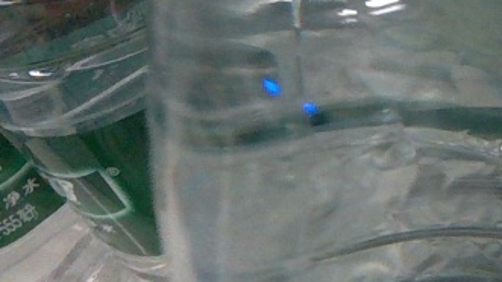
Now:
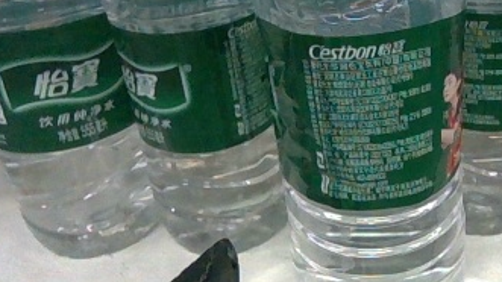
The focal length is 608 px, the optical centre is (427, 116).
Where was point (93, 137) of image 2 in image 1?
[20, 230]
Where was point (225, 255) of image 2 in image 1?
on the gripper
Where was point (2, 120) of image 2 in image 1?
out of view
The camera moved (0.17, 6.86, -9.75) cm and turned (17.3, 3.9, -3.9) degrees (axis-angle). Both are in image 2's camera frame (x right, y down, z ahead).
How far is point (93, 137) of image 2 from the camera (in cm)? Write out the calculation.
Same point in image 1: (20, 230)
Lens distortion: small
Without the rotation = (20, 230) rotated by (-17.3, -3.9, 3.9) degrees = (-107, 415)
Shift in y = 415 - 137 = 278 px
Pixels from centre = 415 - 116 = 299 px
Depth = (focal length × move down - pixels from centre × move ahead) / shift = (608 × 6.86 - 299 × (-9.75)) / 278 = (4170.88 - (-2915.25)) / 278 = 7086.13 / 278 = 25.5 cm
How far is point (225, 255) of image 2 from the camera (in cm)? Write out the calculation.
Same point in image 1: it moves with the camera, so can't triangulate
Depth ≈ 9.5 cm
